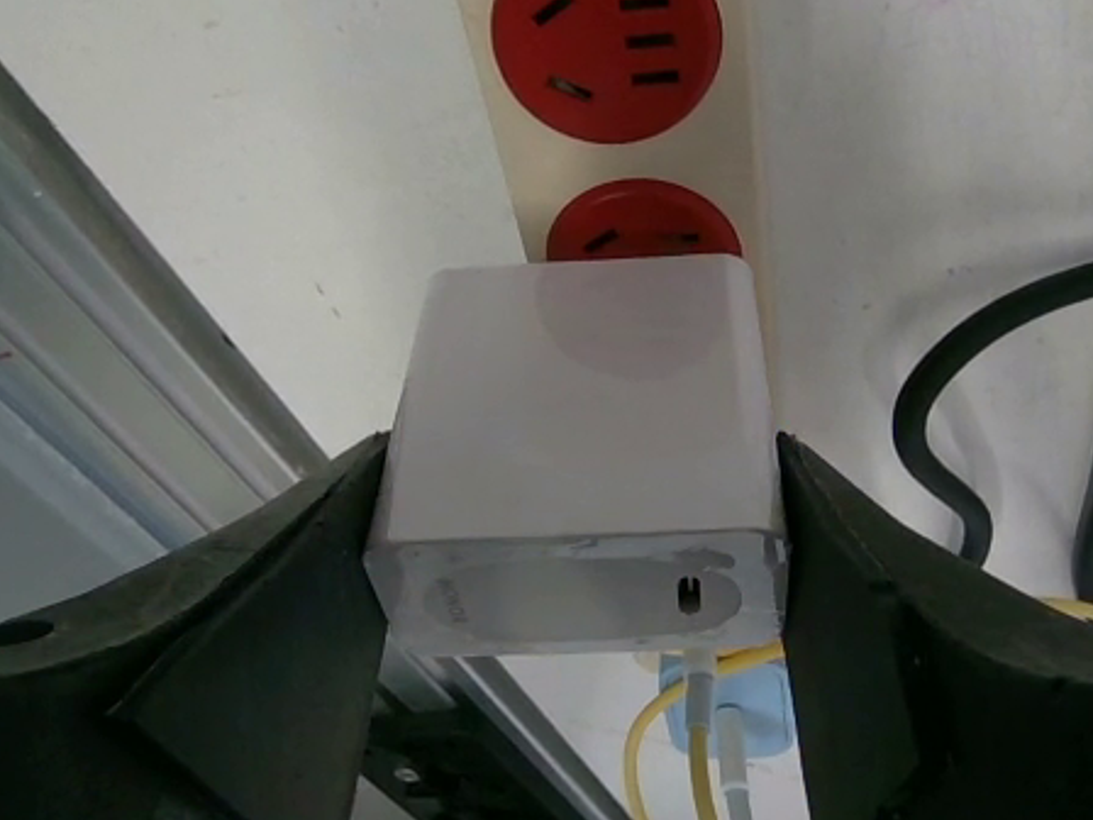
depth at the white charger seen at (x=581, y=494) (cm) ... 12.5
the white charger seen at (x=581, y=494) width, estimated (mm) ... 53
